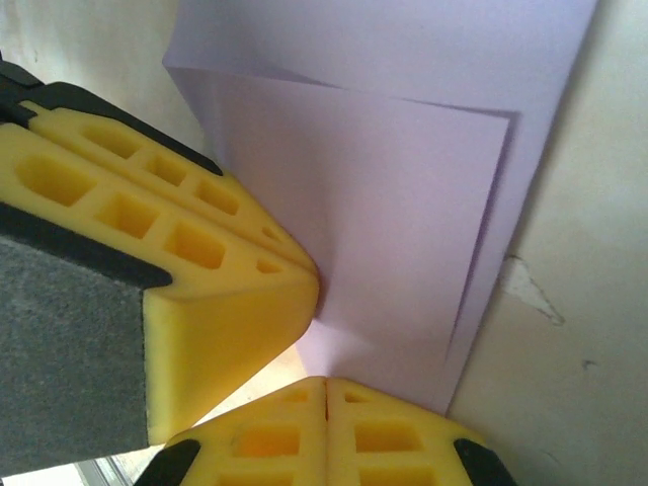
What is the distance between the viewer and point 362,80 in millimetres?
72

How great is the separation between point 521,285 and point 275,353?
0.162ft

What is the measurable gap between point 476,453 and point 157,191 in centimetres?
7.1

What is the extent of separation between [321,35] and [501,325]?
0.203 ft

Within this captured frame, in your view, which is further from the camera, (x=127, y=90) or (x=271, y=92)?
(x=127, y=90)

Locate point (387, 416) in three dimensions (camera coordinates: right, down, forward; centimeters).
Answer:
(1.1, 3.1, 7.1)

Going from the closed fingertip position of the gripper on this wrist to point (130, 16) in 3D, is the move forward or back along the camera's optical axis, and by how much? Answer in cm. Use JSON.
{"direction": "forward", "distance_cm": 2.9}

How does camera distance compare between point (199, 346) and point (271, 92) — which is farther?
point (271, 92)

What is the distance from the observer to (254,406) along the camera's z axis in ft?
0.248

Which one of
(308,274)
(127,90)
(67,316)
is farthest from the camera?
(127,90)

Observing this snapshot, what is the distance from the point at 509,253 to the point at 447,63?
0.031 meters

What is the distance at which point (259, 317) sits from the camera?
0.237 feet

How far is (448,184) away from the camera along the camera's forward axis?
0.065 metres

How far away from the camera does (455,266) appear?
2.63 inches

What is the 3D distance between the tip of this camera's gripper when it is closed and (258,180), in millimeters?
54

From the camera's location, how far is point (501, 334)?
64 millimetres

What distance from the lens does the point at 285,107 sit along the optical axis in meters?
0.086

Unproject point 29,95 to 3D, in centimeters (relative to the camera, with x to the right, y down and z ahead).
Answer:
(-5.6, -2.9, 7.5)

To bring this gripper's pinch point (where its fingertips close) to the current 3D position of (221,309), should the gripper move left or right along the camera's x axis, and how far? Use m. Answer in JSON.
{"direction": "left", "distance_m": 0.017}

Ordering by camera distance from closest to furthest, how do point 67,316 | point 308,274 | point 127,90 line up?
point 67,316
point 308,274
point 127,90

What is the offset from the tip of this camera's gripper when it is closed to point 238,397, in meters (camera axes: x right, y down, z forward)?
(-0.027, 0.011, 0.029)

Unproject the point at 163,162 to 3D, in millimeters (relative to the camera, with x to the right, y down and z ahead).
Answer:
(-35, -19, 87)

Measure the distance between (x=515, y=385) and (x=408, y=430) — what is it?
0.020 meters

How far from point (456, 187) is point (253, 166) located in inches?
2.00

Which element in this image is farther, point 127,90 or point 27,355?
point 127,90

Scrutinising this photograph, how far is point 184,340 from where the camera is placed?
0.059 m

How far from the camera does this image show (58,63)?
17.0cm
